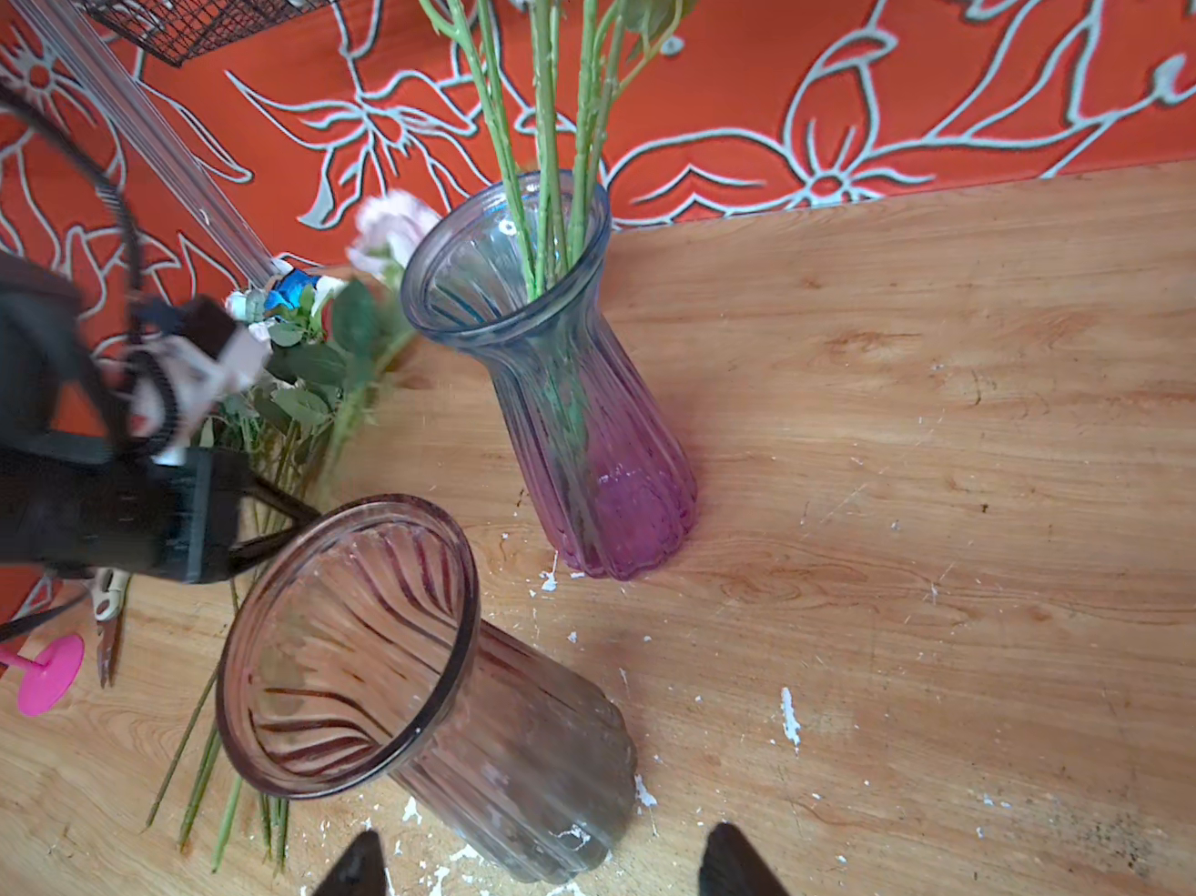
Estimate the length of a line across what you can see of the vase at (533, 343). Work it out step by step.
Real size ~ 22.2 cm
Edge pixels: (486, 190), (605, 575)
Apparent size = sqrt((605 - 486)**2 + (575 - 190)**2) = 403 px
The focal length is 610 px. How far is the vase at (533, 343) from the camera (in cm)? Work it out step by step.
Distance from the camera = focal length * real size / apparent size = 610 * 22.2 / 403 = 33.6 cm
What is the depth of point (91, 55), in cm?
68.1
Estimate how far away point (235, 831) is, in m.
0.429
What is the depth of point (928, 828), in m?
0.292
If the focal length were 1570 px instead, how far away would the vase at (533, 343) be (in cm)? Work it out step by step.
Distance from the camera = focal length * real size / apparent size = 1570 * 22.2 / 403 = 86.5 cm
